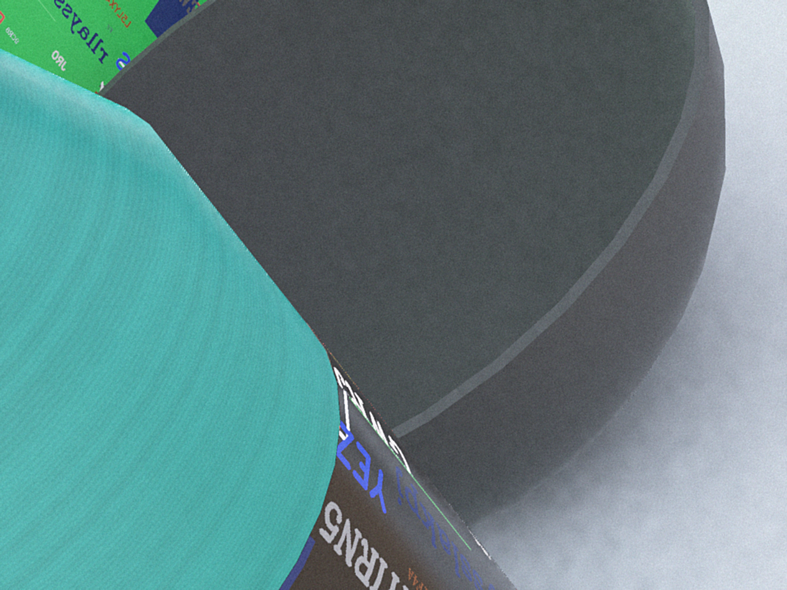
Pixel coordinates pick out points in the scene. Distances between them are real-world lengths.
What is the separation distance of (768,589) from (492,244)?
0.440 ft

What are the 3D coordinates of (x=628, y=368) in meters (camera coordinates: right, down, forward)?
(0.045, 0.014, 0.374)

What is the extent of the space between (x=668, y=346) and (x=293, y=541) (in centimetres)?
22.7

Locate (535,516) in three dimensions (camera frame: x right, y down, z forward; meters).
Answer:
(0.030, 0.047, 0.418)

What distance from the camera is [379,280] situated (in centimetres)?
49.1

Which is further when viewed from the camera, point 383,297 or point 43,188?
point 383,297

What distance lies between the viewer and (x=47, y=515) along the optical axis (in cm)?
19.6

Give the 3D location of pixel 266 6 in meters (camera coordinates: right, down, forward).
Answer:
(-0.032, -0.072, 0.492)

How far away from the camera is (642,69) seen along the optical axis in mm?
448

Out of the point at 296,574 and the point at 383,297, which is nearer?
the point at 296,574

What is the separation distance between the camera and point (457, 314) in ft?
1.539

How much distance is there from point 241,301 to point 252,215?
0.284m

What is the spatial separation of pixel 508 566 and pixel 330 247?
11.7cm

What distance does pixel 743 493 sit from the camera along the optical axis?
1.293ft

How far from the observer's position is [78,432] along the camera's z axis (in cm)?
19.5

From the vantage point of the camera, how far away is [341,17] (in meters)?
0.494

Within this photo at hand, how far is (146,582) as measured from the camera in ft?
0.672

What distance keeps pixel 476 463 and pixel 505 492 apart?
2.1 cm

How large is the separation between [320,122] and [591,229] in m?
0.081

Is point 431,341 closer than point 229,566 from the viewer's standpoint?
No

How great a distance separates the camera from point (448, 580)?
245mm
